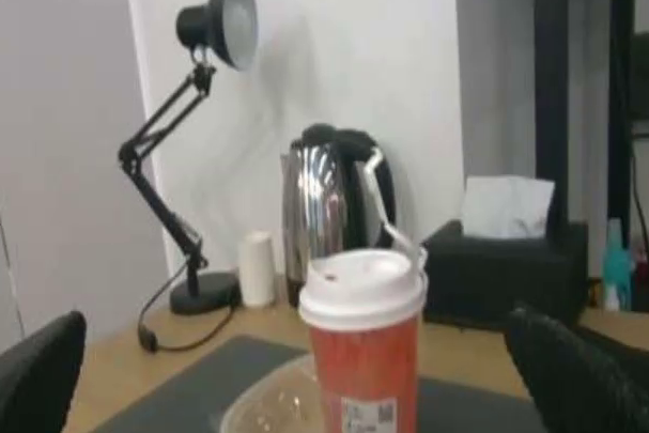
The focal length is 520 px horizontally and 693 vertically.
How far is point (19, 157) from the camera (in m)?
1.297
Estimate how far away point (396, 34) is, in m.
0.874
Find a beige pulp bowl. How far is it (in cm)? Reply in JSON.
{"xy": [273, 427], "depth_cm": 54.4}
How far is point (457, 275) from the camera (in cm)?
76.5
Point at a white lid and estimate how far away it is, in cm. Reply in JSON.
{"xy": [355, 291], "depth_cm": 34.1}
